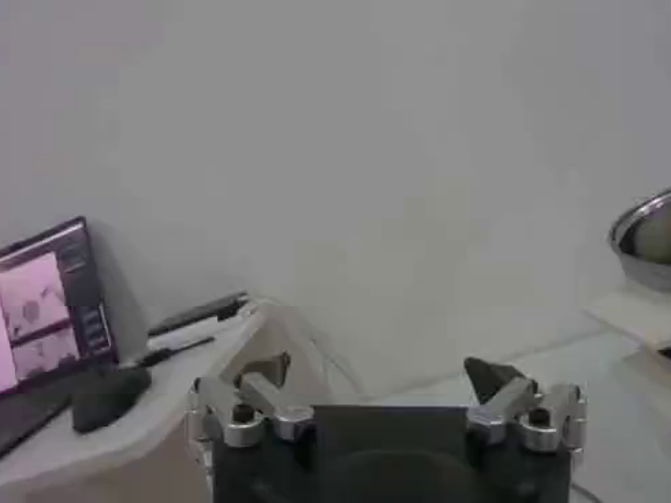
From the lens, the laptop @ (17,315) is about 31 inches away.
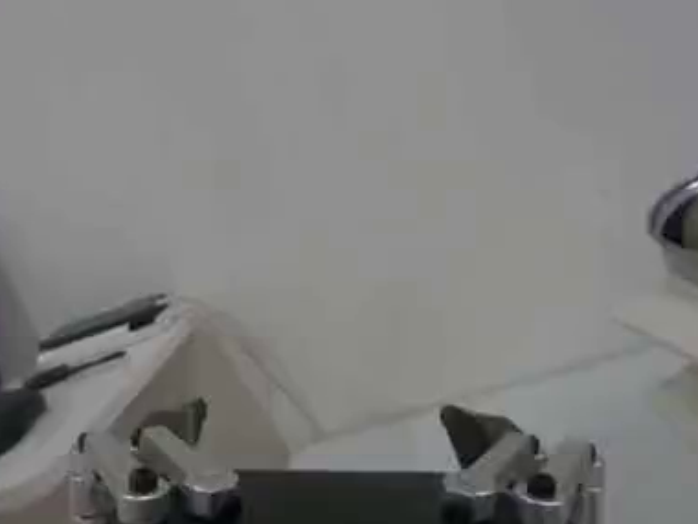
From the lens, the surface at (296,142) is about 27 inches away.
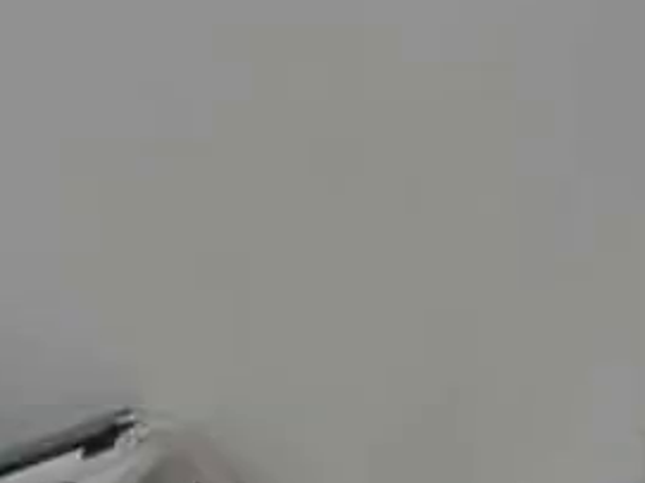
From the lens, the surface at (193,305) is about 29 inches away.
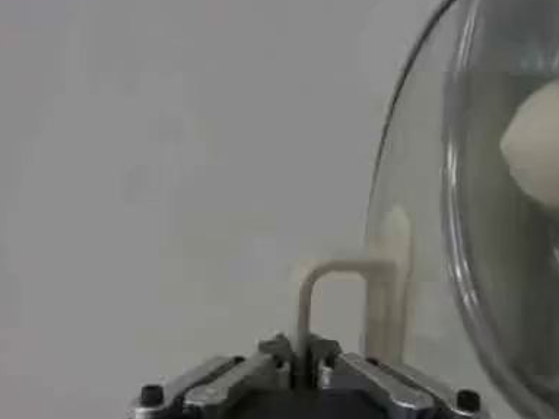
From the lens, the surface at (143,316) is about 21 inches away.
